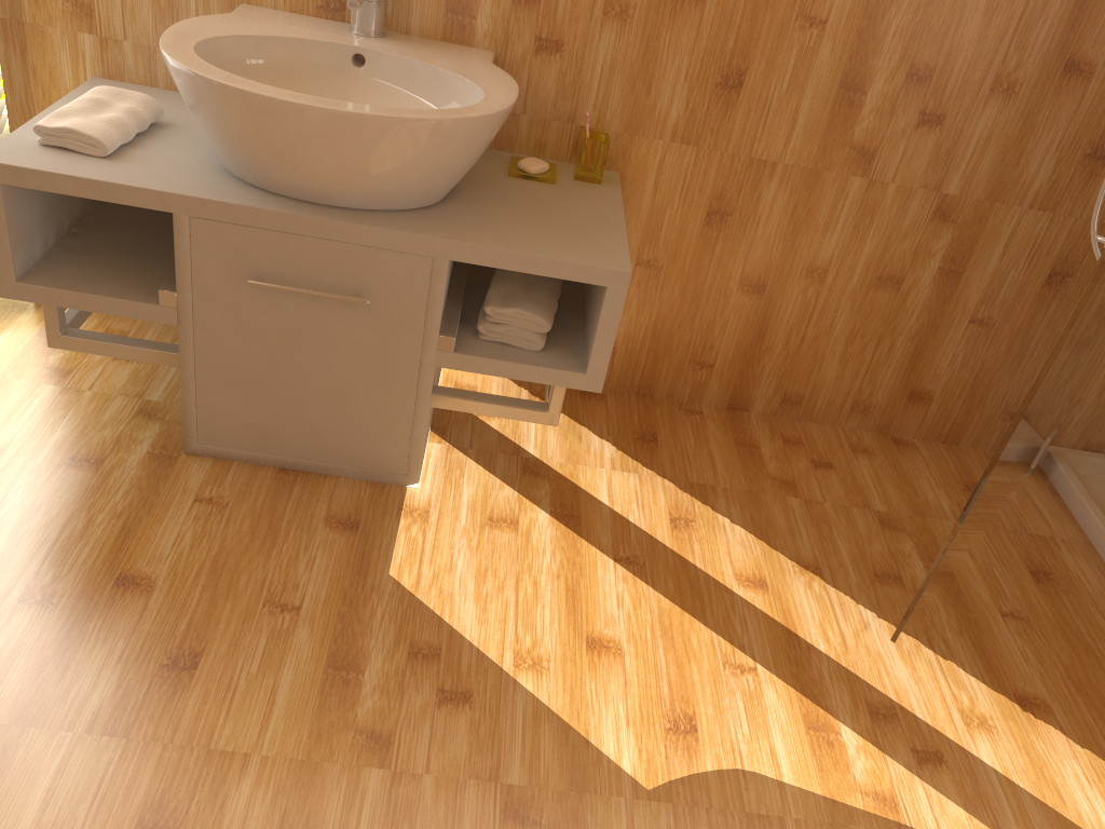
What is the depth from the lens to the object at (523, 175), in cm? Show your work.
Opposite edges: (509, 165), (556, 174)
Actual size parallel to the image plane ≈ 10.2 cm
Apparent size = √((556 - 509)² + (174 - 165)²) = 48 px
Focal length ≈ 960 px
Distance = focal length × actual size / apparent size = 960 × 10.2 / 48 = 204.0 cm
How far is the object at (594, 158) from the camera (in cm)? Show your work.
Opposite edges: (595, 130), (587, 182)
Actual size parallel to the image plane ≈ 11.1 cm
Apparent size = √((595 - 587)² + (182 - 130)²) = 53 px
Distance = focal length × actual size / apparent size = 960 × 11.1 / 53 = 201.1 cm
